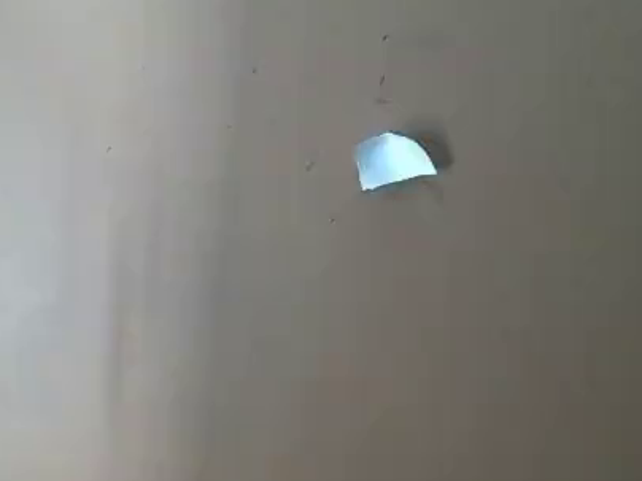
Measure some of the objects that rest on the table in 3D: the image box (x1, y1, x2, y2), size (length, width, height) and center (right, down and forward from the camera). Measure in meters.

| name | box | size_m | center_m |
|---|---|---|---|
| white paper scrap | [356, 132, 437, 190] | [0.063, 0.046, 0.024] | [0.065, -0.075, 0.583] |

